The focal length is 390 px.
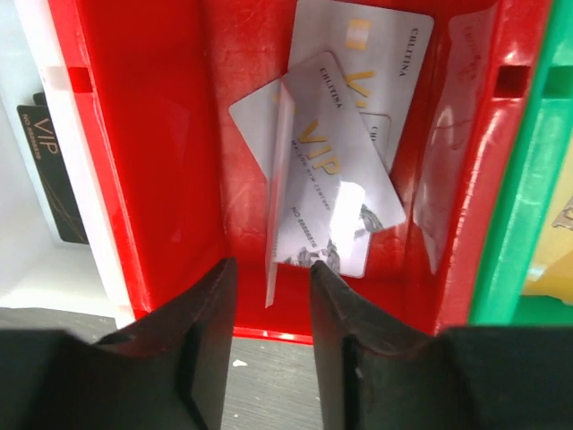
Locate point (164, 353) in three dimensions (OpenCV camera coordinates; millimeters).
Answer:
(-19, 21, 58)

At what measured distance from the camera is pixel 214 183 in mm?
192

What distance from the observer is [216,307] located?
10.2 centimetres

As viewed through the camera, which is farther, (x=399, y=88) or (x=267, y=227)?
(x=267, y=227)

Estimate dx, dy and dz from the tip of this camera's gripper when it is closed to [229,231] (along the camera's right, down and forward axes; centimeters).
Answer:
(-2.5, -1.1, 6.2)

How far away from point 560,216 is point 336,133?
0.338ft

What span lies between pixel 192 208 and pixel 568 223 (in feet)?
0.538

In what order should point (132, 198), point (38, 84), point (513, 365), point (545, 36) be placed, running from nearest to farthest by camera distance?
point (513, 365) → point (545, 36) → point (132, 198) → point (38, 84)

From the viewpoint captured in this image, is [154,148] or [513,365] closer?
[513,365]

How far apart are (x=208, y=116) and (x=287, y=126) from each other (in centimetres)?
3.7

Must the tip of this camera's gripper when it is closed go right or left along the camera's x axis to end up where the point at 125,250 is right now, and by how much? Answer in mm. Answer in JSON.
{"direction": "left", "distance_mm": 50}

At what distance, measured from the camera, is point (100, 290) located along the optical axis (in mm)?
215

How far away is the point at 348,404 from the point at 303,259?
0.139 metres

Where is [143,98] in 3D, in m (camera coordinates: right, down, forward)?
(-0.047, -0.039, 0.127)

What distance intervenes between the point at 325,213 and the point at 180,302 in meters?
0.109

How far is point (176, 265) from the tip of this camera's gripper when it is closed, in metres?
0.041

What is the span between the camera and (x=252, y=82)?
17.3 centimetres

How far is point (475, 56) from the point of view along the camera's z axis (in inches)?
3.74

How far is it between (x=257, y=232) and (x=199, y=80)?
0.083 metres

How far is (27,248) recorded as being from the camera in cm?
22.4

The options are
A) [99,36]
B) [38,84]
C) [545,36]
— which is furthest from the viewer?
[38,84]

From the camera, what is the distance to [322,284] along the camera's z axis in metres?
0.112

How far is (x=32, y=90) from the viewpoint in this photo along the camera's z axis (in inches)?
7.65

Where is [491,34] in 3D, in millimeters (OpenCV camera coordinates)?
(45, -40, 86)

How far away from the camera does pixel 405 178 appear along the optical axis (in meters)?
0.180

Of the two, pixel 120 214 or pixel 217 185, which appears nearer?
pixel 120 214

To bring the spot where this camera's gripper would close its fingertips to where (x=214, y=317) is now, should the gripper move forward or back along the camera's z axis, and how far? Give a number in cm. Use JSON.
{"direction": "back", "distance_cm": 5.1}
